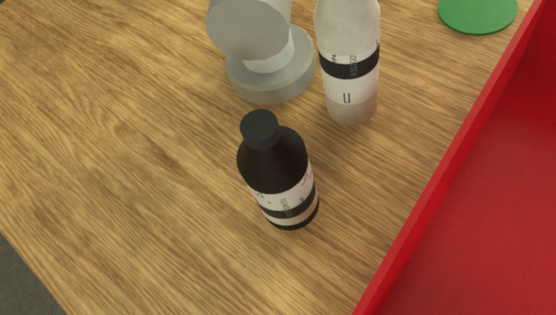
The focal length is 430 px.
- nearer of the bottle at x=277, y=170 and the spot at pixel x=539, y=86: the bottle at x=277, y=170
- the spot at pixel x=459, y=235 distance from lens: 16 in
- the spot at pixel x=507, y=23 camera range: 20 in
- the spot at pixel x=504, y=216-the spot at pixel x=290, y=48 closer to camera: the spot at pixel x=504, y=216
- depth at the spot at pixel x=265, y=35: 17 in
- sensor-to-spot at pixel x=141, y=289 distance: 17 in
